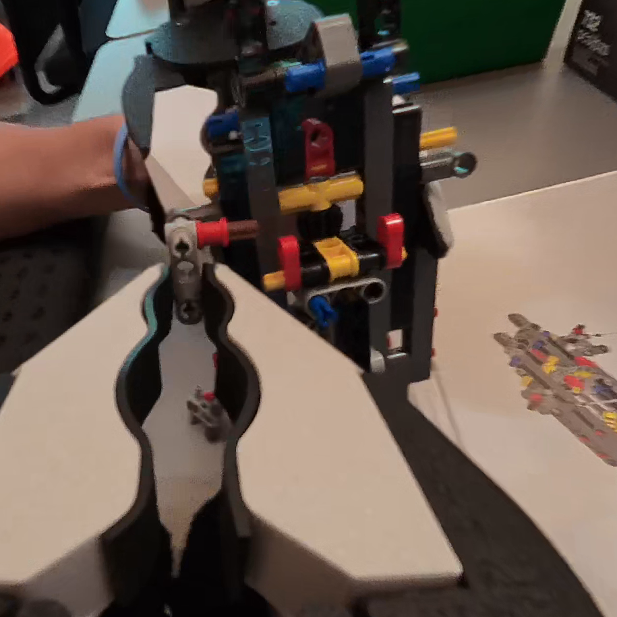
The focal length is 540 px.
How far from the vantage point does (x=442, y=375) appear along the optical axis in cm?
31.9

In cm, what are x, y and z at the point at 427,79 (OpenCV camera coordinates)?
(9.3, -19.5, 50.9)

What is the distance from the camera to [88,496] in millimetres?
68

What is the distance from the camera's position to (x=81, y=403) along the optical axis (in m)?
0.082

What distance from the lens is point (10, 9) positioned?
1108 mm

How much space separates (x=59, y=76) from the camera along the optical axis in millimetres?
1227

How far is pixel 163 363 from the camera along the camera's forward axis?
0.337 m

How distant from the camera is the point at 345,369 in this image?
0.099 meters

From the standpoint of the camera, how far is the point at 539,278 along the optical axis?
36.0cm

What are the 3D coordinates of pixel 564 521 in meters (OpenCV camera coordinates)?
(0.104, 0.092, 0.259)

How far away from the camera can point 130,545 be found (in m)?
0.066
